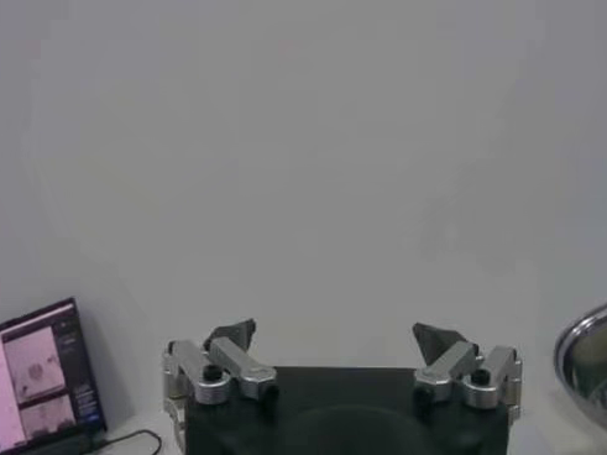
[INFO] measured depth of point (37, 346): 80.6 cm
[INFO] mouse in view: No
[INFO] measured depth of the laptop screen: 81.4 cm
